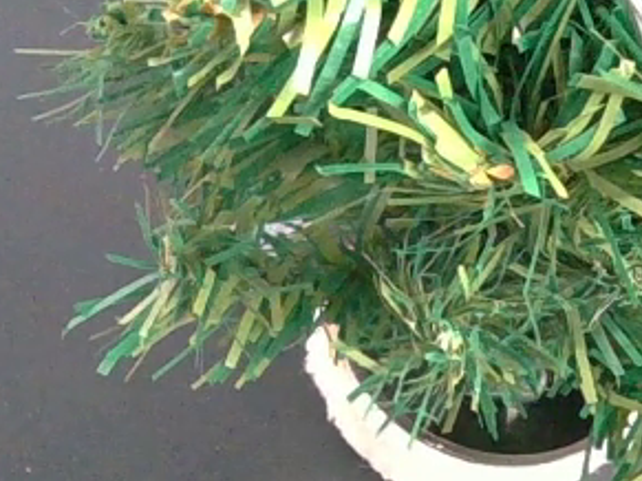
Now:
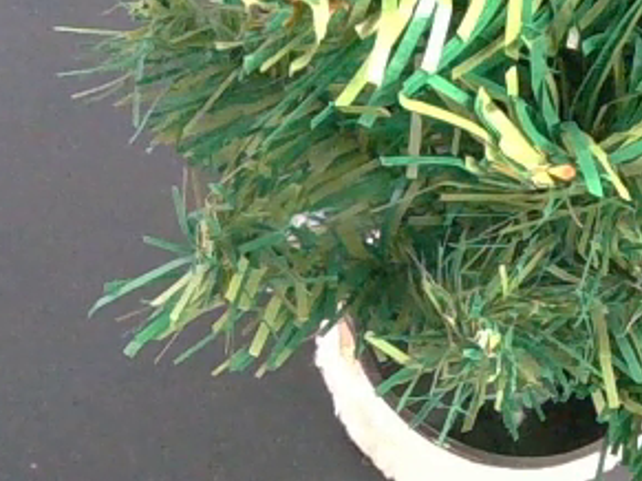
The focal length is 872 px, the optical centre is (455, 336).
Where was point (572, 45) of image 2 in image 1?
[515, 41]
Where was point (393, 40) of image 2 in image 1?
[322, 48]
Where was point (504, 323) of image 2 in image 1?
[468, 324]
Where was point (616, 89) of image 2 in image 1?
[557, 84]
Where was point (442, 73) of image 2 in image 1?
[376, 78]
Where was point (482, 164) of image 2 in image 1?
[420, 168]
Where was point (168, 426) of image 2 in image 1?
[162, 433]
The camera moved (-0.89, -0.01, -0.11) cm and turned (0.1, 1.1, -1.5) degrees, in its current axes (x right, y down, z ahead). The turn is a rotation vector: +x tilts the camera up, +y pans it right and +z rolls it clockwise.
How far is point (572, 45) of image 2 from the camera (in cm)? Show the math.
Match in image 1: (515, 41)
Lens distortion: small
Without the rotation = (515, 41) rotated by (-0.1, -1.1, 1.5) degrees = (506, 45)
Parallax in x = 506 − 572 = -66 px
Pixels from centre = 506 − 455 = 51 px
Depth = (focal length × move right − pixels from centre × move ahead) / parallax = (872 × (-0.89) − 51 × (-0.11)) / (-66) = (-776.08 − (-5.61)) / (-66) = -770.47 / (-66) = 11.7 cm
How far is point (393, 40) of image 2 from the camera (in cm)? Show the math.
Match in image 1: (322, 48)
Lens distortion: small
Without the rotation = (322, 48) rotated by (-0.1, -1.1, 1.5) degrees = (312, 45)
Parallax in x = 312 − 393 = -81 px
Pixels from centre = 312 − 455 = -143 px
Depth = (focal length × move right − pixels from centre × move ahead) / parallax = (872 × (-0.89) − (-143) × (-0.11)) / (-81) = (-776.08 − 15.73) / (-81) = -791.81 / (-81) = 9.8 cm
